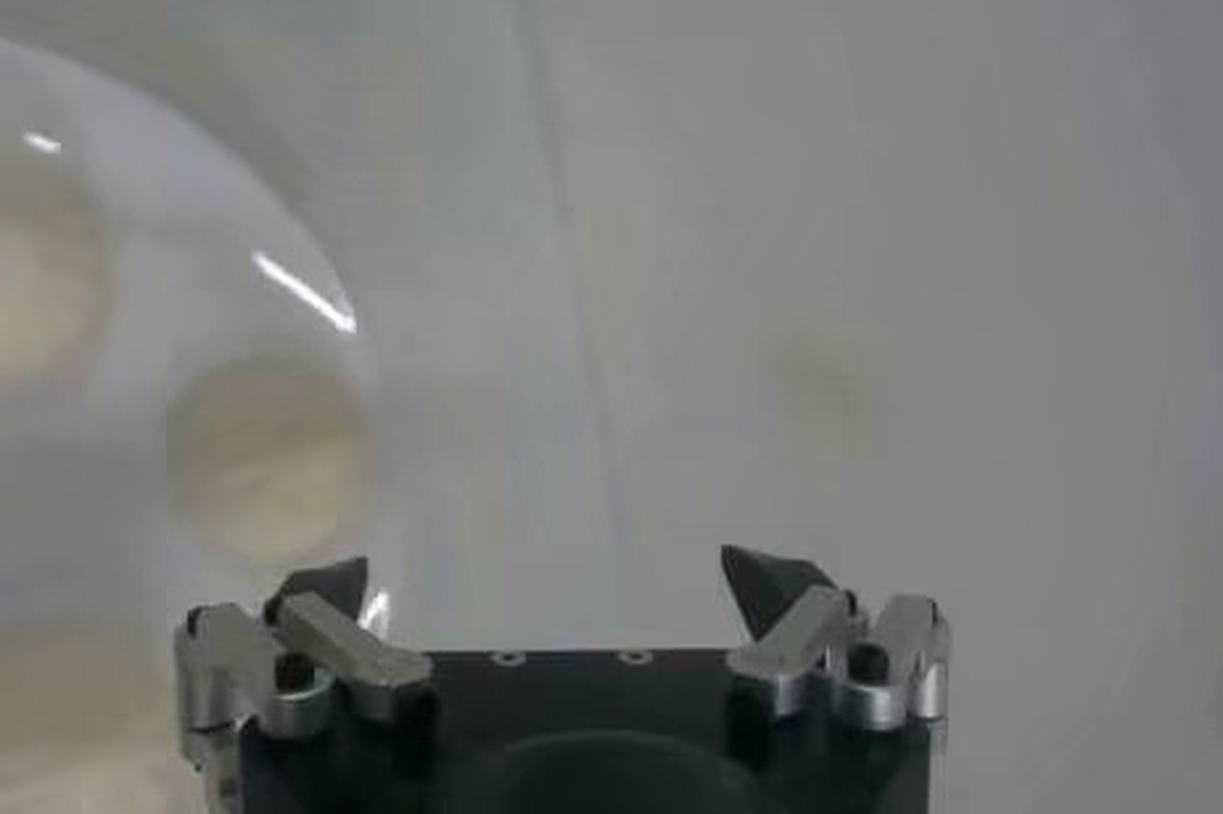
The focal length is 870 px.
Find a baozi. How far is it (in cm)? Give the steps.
Location: (262, 455)
Endpoints: (266, 358), (266, 564)
Size in pixels = 564 - 358 = 206 px
True size ~ 8.6 cm
Distance = focal length * true size / size in pixels = 870 * 8.6 / 206 = 36.3 cm
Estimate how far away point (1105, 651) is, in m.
0.39
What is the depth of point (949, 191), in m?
0.43
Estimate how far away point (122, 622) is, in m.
0.31
